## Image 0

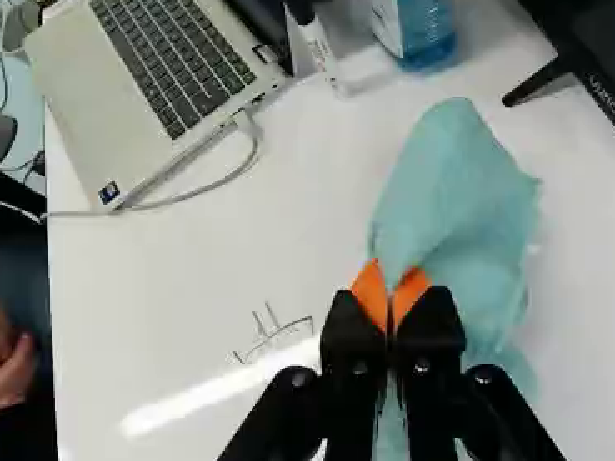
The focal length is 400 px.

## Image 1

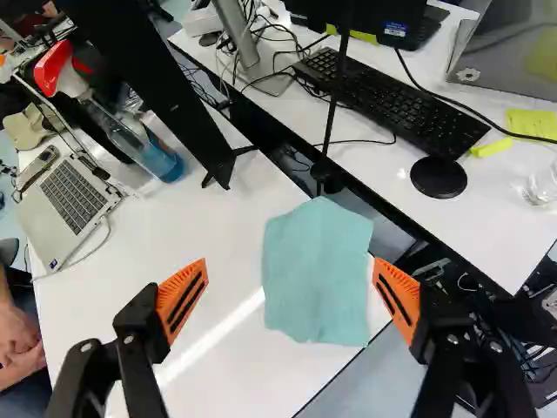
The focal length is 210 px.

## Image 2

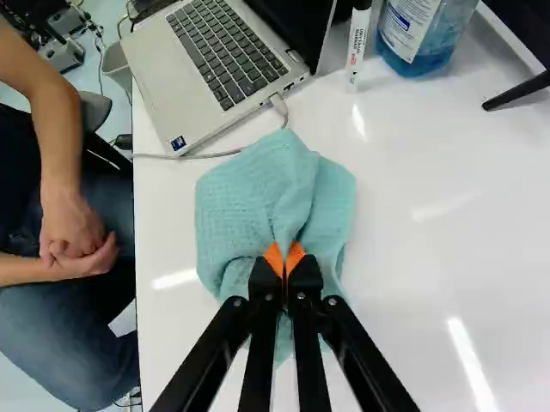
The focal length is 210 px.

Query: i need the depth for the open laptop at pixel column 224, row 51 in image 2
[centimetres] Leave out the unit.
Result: 30
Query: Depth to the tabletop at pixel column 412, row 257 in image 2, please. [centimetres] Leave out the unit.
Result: 20
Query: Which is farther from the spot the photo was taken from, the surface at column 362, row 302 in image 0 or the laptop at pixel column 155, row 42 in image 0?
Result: laptop at pixel column 155, row 42 in image 0
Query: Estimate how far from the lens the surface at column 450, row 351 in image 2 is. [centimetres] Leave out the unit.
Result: 17
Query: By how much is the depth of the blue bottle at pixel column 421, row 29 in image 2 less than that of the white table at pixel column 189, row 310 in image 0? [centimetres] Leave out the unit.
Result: 15
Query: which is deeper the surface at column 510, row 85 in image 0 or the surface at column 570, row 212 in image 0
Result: surface at column 510, row 85 in image 0
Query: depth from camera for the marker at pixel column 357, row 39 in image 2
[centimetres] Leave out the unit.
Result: 20
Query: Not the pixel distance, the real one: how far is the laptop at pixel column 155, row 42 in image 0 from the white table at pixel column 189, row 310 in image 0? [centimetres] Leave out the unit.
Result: 30
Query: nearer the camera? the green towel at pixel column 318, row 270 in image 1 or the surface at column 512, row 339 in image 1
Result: green towel at pixel column 318, row 270 in image 1
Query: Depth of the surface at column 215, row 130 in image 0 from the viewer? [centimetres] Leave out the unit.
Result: 40
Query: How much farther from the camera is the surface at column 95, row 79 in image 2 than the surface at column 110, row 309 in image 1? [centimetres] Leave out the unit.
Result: 130
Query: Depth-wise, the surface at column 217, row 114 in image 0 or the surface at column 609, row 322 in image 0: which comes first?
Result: surface at column 609, row 322 in image 0
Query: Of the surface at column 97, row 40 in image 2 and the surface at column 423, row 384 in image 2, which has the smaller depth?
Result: surface at column 423, row 384 in image 2
